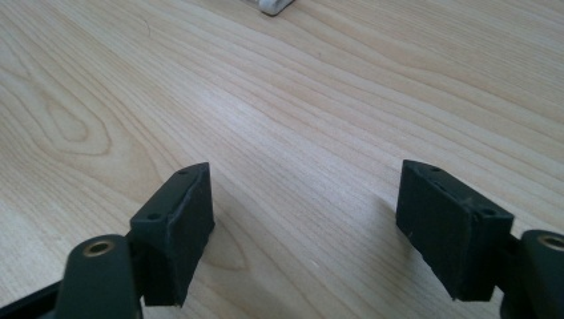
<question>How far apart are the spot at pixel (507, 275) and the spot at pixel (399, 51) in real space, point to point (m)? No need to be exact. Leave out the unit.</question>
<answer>0.12</answer>
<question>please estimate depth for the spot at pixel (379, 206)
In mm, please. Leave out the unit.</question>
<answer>109</answer>
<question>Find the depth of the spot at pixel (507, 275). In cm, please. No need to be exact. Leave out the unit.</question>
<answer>6</answer>
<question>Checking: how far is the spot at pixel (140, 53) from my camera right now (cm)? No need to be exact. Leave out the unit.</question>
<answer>15</answer>
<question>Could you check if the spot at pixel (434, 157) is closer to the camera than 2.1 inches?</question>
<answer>No</answer>
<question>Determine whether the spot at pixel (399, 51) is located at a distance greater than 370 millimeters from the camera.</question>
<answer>No</answer>
